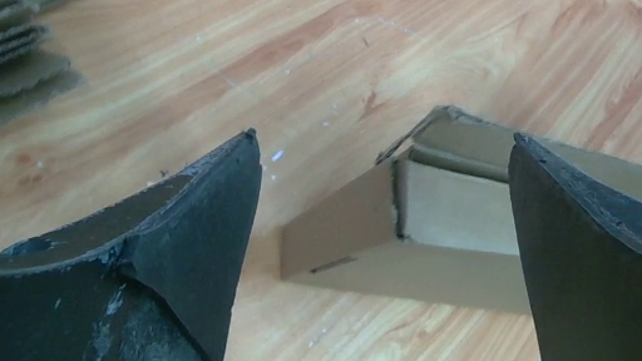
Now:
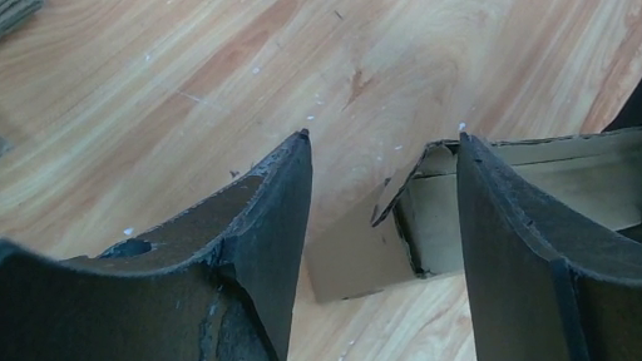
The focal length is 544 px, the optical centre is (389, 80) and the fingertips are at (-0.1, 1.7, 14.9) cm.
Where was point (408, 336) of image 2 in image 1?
[374, 337]
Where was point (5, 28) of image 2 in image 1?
out of view
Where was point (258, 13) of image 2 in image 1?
[299, 23]
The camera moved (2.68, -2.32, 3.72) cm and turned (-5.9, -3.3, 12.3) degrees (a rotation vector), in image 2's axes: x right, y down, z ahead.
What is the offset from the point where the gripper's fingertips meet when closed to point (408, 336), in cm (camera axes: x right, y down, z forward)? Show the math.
In image 1: (374, 337)
Lens distortion: small
Without the rotation = (374, 337) rotated by (5.9, 3.3, -12.3) degrees = (452, 267)
Disparity in y = 267 - 336 = -69 px
Pixels from centre = 267 - 80 = 187 px
Depth = (focal length · move down - pixels from centre · move ahead) / disparity = (544 · (-2.32) - 187 · 3.72) / (-69) = (-1262.08 - 695.64) / (-69) = -1957.72 / (-69) = 28.4 cm
Right of the camera = (x - centre x) · depth / focal length = (408 - 389) · 28.4 / 544 = 1.0 cm
Down from the camera = (y - centre y) · depth / focal length = (336 - 80) · 28.4 / 544 = 13.4 cm
From the fingertips = (right, down, depth) - fingertips = (1.0, 13.4, 28.4) - (-0.1, 1.7, 14.9) = (1.1, 11.7, 13.5) cm
Between the fingers? no
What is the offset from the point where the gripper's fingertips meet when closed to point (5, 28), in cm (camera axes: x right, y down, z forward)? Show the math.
In image 1: out of view, so can't triangulate
Depth ≈ 24.5 cm
Right of the camera ≈ -17.5 cm
Down from the camera ≈ -2.4 cm
From the fingertips = (right, down, depth) - fingertips = (-17.5, -2.4, 24.5) - (-0.1, 1.7, 14.9) = (-17.4, -4.1, 9.6) cm
Between the fingers? no
